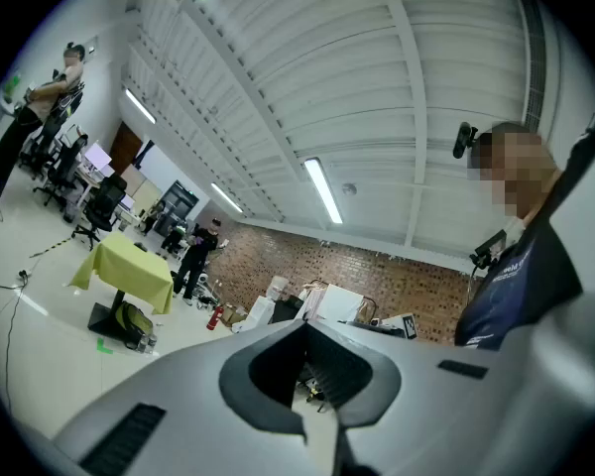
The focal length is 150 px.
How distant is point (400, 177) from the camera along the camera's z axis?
1.613 meters

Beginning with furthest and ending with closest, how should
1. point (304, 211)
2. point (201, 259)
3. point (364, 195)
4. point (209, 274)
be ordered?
point (209, 274) → point (304, 211) → point (201, 259) → point (364, 195)

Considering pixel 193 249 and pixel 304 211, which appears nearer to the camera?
pixel 193 249

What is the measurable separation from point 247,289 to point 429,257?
3.785m

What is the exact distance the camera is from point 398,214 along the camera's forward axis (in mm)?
2124

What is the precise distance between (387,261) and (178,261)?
20.886 feet

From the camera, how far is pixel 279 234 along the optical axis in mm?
3964

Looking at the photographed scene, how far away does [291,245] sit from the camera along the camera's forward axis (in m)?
3.538

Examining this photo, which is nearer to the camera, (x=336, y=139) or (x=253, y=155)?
(x=336, y=139)

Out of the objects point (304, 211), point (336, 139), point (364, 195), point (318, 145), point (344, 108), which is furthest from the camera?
point (304, 211)

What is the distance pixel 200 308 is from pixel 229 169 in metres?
3.225

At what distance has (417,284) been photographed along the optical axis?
1.863 m

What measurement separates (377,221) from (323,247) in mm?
1169

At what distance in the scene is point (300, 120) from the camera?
164.8cm

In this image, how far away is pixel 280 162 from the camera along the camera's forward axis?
2.477 meters

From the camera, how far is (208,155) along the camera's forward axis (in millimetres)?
3253

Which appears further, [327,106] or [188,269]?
[188,269]

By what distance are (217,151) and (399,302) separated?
4.235 meters

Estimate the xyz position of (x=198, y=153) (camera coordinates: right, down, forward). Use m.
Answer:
(-2.652, -2.295, 3.360)

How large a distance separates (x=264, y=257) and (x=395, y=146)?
3422mm

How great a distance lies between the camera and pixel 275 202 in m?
3.836

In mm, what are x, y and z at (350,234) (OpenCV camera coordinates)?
(1078, -75, 2945)

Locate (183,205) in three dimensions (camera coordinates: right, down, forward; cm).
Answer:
(-683.3, -199.0, 780.2)
